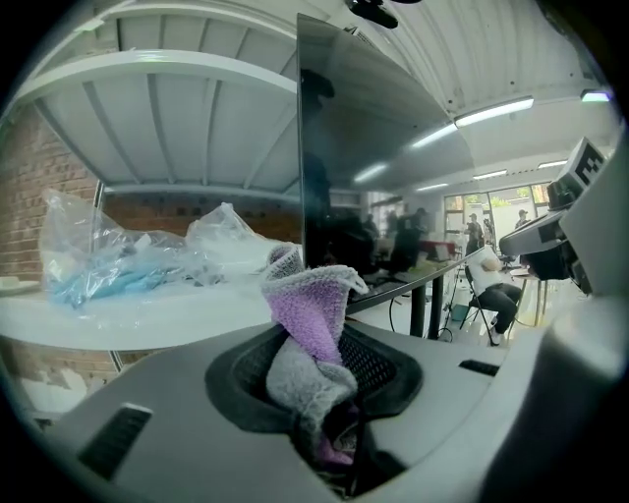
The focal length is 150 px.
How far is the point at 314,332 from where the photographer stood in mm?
80

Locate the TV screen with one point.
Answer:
(379, 176)

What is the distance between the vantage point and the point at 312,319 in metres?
0.08

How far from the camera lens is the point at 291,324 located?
0.08m

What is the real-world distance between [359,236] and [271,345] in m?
0.13

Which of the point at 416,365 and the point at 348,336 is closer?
the point at 416,365

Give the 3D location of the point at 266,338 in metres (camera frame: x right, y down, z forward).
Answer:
(-0.027, 0.051, 0.075)

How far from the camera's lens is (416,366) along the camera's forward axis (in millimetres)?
52

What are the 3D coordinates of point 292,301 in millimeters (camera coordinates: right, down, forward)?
(-13, 29, 80)

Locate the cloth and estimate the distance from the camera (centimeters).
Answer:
[308, 316], 8.1 centimeters

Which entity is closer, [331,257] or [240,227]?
[331,257]

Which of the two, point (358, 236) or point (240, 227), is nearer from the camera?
point (358, 236)

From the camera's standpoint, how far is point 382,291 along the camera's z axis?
18.8cm

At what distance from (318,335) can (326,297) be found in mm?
24

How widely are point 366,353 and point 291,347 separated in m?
0.04

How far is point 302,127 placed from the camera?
123 mm

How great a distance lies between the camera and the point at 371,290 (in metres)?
0.18

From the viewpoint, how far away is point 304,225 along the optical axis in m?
0.13
